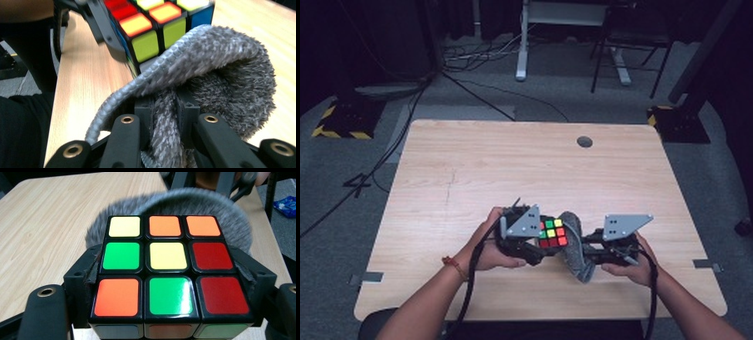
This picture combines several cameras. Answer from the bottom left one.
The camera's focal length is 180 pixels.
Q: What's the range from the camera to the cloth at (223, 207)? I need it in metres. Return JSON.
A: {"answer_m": 0.121}
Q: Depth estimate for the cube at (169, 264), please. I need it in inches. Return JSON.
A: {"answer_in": 3.1}
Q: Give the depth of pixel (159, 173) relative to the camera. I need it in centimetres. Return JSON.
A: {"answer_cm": 15.1}
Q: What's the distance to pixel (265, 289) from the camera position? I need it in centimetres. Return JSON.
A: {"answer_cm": 7.2}
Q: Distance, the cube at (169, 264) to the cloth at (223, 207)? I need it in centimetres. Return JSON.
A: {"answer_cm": 7.0}
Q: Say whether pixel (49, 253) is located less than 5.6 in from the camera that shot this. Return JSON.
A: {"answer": false}
